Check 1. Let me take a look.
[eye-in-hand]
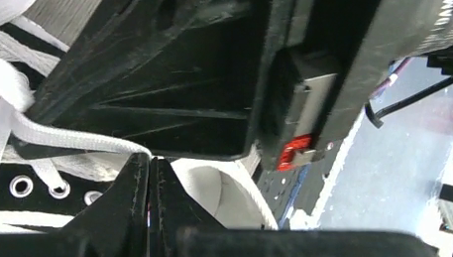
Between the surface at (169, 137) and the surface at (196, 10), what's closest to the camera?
the surface at (196, 10)
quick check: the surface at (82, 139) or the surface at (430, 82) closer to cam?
the surface at (82, 139)
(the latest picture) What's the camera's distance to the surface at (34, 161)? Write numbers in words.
one hundred fifty-three millimetres
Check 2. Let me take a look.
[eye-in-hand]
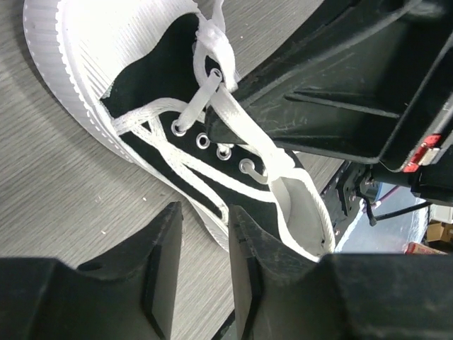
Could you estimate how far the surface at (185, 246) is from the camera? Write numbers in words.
two hundred forty-seven millimetres
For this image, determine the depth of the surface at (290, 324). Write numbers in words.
fifty millimetres
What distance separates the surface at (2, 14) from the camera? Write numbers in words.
one hundred thirty-three millimetres
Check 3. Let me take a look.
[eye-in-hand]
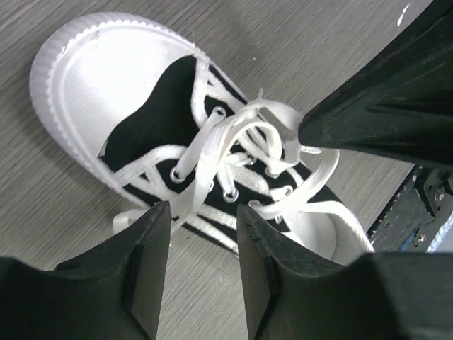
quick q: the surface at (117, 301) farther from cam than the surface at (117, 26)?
no
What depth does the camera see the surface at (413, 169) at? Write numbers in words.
three hundred seventy-one millimetres
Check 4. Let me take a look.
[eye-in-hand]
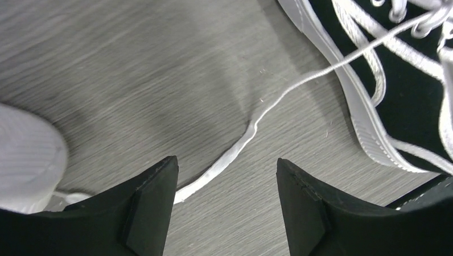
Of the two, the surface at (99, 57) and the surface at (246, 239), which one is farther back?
the surface at (246, 239)
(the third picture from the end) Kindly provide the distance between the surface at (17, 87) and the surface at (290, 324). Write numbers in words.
one hundred sixty millimetres
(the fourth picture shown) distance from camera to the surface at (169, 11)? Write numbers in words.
one hundred sixty-five millimetres
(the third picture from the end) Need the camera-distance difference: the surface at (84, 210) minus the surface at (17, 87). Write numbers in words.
thirty-seven millimetres
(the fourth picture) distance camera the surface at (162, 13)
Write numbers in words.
one hundred sixty-four millimetres
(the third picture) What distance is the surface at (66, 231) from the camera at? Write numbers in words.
one hundred seventy-seven millimetres
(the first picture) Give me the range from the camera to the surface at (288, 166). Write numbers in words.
one hundred forty-five millimetres
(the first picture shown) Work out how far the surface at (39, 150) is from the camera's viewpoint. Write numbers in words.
one hundred thirty-eight millimetres
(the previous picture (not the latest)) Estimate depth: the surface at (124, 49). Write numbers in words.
one hundred forty-two millimetres
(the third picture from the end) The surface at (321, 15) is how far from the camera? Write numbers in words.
one hundred twenty-six millimetres
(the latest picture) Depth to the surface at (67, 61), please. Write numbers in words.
one hundred sixty-one millimetres
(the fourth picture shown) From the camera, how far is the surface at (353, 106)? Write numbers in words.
one hundred ninety-six millimetres
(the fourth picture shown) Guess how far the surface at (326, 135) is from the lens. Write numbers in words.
two hundred nineteen millimetres
